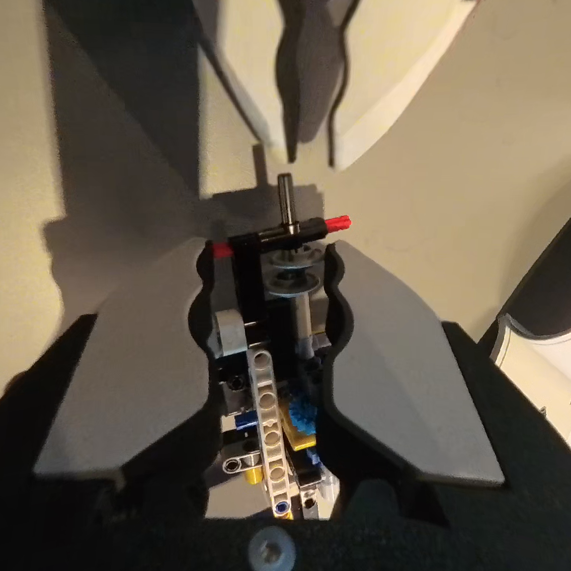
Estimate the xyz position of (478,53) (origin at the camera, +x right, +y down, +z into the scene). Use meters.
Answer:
(0.082, -0.100, 0.172)

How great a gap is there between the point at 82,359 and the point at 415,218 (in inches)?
6.04

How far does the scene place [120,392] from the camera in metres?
0.07

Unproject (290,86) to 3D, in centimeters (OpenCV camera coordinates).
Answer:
(0.1, -5.8, 11.4)

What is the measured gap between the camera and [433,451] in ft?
0.22

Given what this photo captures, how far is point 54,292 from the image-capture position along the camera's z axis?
147 mm

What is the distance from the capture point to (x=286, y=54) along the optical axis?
0.11m

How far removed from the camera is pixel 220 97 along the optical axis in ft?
0.47

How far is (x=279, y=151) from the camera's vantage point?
12.6 centimetres

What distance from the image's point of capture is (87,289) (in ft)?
0.49

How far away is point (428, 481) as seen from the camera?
0.07 m

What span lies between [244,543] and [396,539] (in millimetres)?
19

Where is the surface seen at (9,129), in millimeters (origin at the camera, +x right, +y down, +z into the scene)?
(-90, -52, 127)

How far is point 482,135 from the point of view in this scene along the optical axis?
0.608ft

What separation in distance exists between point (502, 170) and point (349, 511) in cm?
18.6
